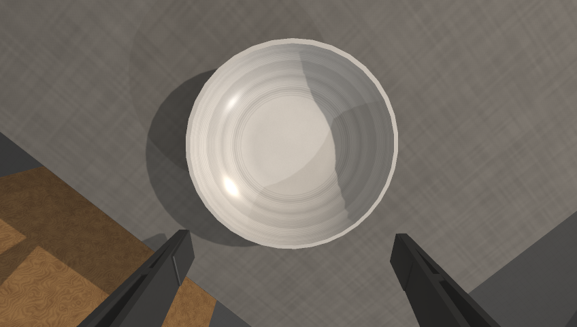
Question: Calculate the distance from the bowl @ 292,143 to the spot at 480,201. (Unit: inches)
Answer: 7.1 in

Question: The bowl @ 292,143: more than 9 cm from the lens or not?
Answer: yes

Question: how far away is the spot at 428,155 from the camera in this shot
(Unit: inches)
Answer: 8.4 in

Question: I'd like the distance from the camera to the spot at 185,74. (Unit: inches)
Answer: 7.4 in

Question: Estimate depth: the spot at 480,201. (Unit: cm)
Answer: 22.5 cm

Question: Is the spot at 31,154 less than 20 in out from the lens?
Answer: yes

